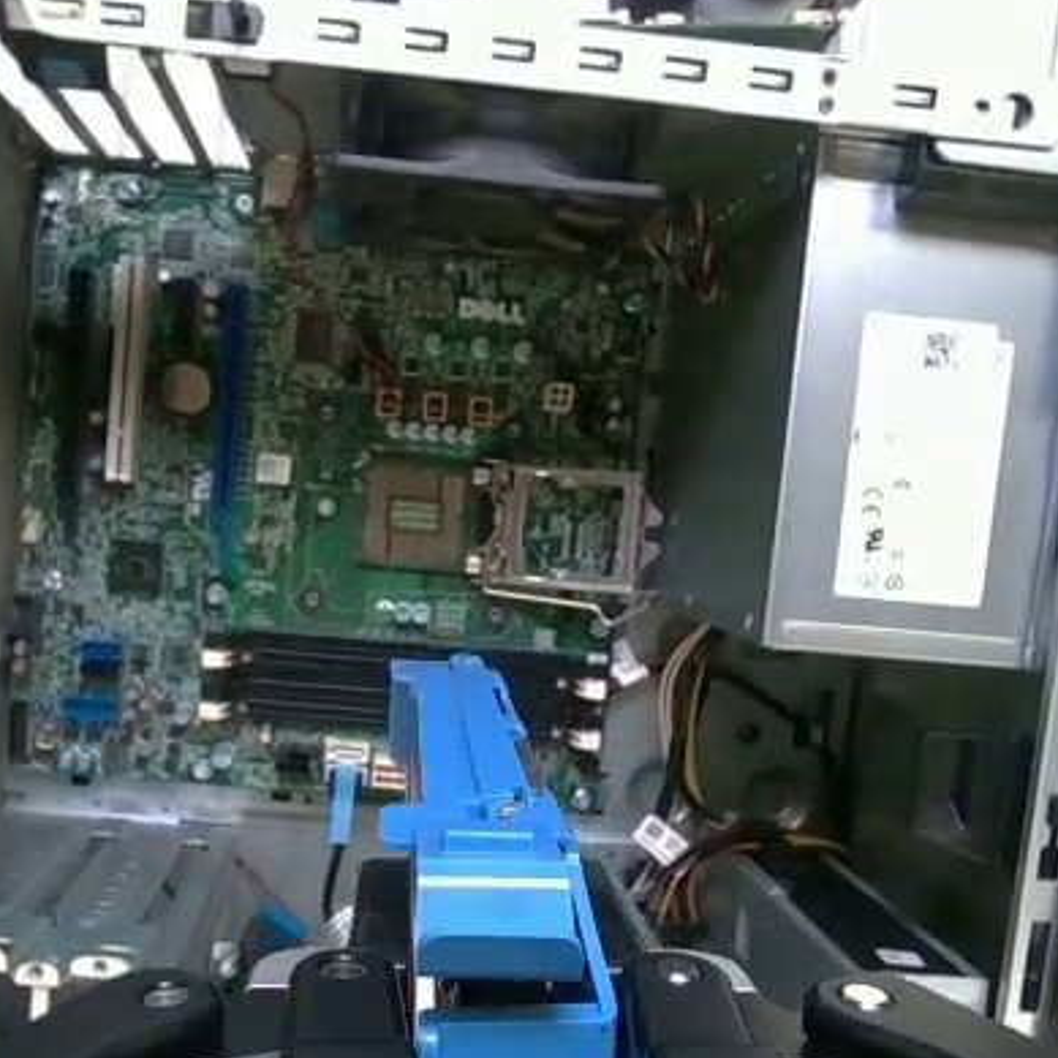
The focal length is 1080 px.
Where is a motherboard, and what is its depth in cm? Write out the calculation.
Pixel: (325, 455)
Edges: (26, 468), (647, 520)
Apparent size = sqrt((647 - 26)**2 + (520 - 468)**2) = 623 px
True size ~ 24.7 cm
Distance from the camera = focal length * true size / apparent size = 1080 * 24.7 / 623 = 42.8 cm
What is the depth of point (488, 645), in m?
0.437
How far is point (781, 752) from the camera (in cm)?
46.1
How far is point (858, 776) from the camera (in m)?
0.452
